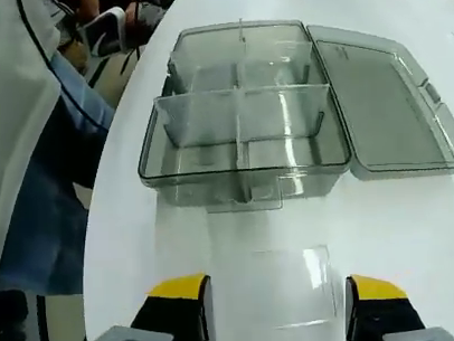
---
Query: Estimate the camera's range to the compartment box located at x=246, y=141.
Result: about 18.1 centimeters
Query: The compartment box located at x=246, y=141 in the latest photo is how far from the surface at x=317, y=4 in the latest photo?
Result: about 30.7 centimeters
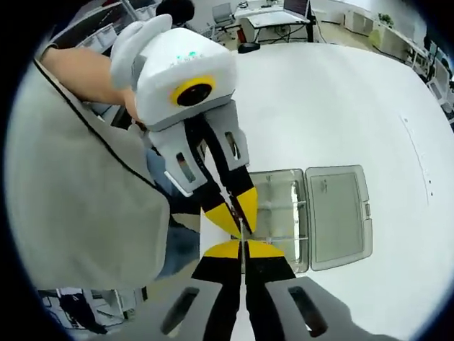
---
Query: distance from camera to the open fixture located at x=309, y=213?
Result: about 19.2 centimeters
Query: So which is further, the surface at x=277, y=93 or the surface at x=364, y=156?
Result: the surface at x=277, y=93
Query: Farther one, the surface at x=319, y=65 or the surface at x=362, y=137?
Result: the surface at x=319, y=65
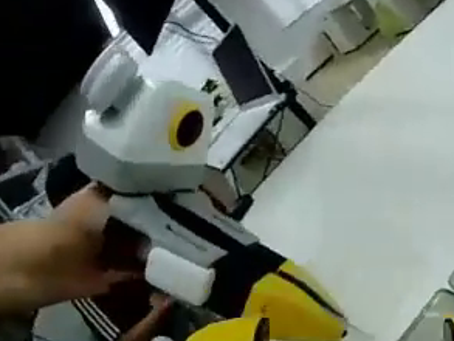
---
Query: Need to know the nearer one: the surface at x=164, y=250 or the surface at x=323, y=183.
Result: the surface at x=164, y=250
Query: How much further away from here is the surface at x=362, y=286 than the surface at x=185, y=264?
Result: about 19.0 centimeters
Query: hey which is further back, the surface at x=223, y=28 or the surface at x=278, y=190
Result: the surface at x=223, y=28
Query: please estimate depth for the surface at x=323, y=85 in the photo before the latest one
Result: about 31.7 centimeters
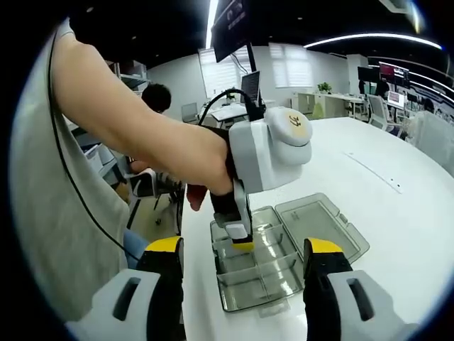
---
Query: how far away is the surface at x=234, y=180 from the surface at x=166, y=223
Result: about 143.7 centimeters
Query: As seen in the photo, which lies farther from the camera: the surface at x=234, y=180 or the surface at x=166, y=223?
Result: the surface at x=166, y=223
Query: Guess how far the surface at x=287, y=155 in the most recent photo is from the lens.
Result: about 11.6 centimeters
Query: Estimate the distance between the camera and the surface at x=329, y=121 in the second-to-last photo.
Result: about 80.0 centimeters
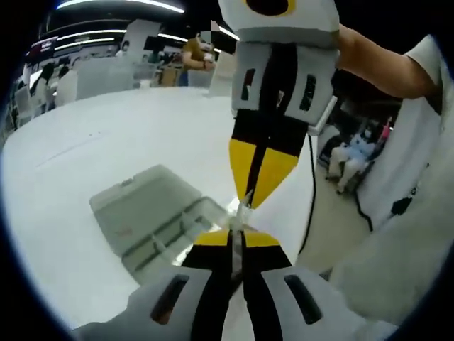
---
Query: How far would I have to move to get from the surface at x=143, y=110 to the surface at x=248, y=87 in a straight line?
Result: about 61.6 centimeters
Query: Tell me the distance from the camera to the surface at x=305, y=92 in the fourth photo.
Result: about 392.4 centimeters
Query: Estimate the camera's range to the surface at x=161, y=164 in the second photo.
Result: about 40.1 centimeters
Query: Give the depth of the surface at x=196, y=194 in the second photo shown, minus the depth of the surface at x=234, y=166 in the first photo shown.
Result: -4.2 centimeters
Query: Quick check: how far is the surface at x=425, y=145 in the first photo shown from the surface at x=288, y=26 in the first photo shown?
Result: about 16.4 centimeters
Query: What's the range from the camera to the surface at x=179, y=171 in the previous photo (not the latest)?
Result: about 12.5 centimeters
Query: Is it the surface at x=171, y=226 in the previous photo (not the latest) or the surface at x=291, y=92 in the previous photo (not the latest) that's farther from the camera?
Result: the surface at x=291, y=92 in the previous photo (not the latest)
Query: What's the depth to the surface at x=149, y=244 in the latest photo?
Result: about 14.9 centimeters
